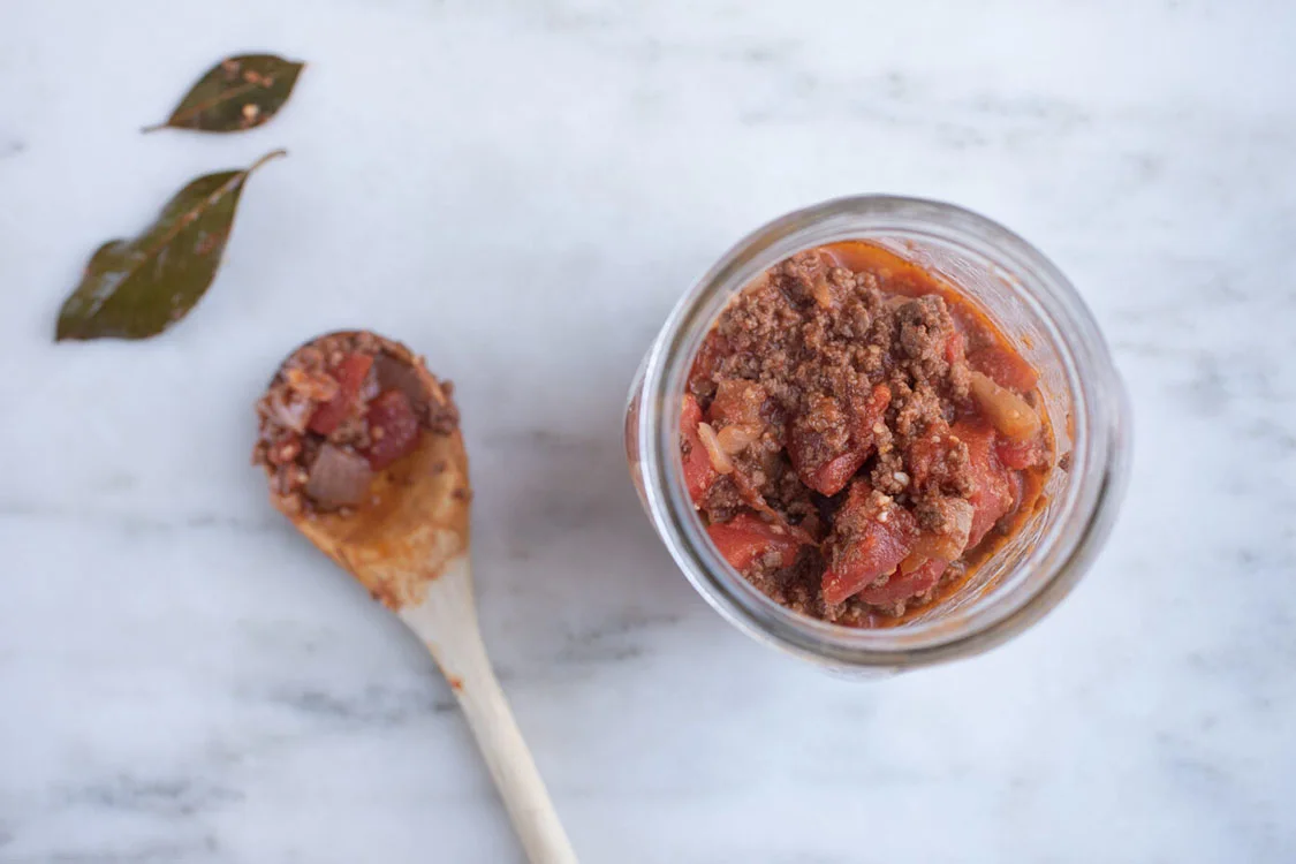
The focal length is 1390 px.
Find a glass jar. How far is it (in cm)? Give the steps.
Position in the image: (1030, 332)
Opposite edges: (626, 445), (1128, 422)
Size in the image = sqrt((1128 - 626)^2 + (445 - 422)^2) = 503 px
Physical size ≈ 8.6 cm
Distance = focal length * physical size / size in the image = 1390 * 8.6 / 503 = 23.8 cm
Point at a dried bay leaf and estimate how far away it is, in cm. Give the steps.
Position in the image: (158, 264)
Opposite edges: (54, 340), (282, 150)
Size in the image = sqrt((282 - 54)^2 + (340 - 150)^2) = 297 px
Physical size ≈ 6.7 cm
Distance = focal length * physical size / size in the image = 1390 * 6.7 / 297 = 31.4 cm
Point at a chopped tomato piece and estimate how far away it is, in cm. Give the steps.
Position in the image: (866, 543)
Opposite edges: (833, 603), (889, 499)
Size in the image = sqrt((889 - 833)^2 + (603 - 499)^2) = 118 px
Physical size ≈ 2.0 cm
Distance = focal length * physical size / size in the image = 1390 * 2.0 / 118 = 23.6 cm
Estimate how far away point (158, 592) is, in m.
0.31
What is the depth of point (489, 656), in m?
0.31
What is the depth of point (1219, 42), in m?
0.33
